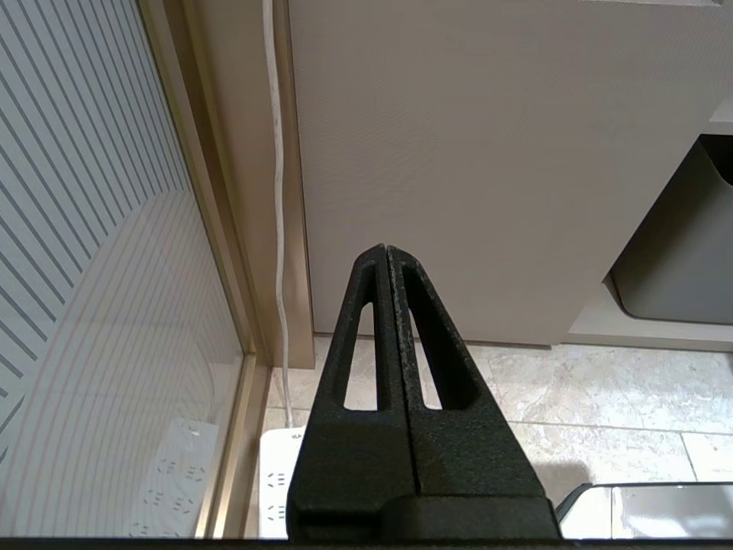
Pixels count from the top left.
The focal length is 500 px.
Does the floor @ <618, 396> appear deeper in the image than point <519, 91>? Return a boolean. true
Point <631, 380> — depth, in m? 0.811 m
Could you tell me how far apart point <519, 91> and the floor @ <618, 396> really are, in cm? 54.9 cm
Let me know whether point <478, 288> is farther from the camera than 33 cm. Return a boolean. true
